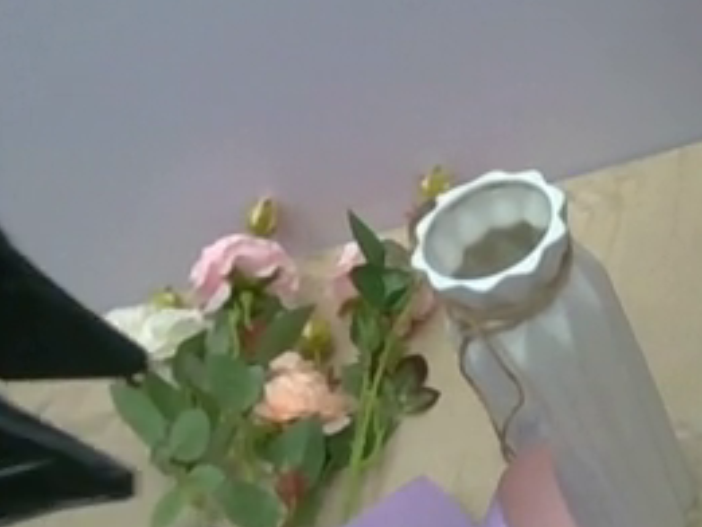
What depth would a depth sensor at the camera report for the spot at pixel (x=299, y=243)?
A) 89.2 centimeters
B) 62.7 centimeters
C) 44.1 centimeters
A) 89.2 centimeters
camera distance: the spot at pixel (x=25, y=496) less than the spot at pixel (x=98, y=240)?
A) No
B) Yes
B) Yes
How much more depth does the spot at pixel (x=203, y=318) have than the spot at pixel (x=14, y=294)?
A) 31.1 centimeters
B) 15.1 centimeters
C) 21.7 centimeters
A) 31.1 centimeters
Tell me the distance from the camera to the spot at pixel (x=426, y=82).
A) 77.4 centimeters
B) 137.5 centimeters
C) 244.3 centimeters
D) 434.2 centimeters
A) 77.4 centimeters
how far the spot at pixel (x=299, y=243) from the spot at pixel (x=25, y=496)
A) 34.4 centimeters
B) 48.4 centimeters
B) 48.4 centimeters
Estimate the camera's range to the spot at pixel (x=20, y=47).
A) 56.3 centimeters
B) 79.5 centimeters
B) 79.5 centimeters
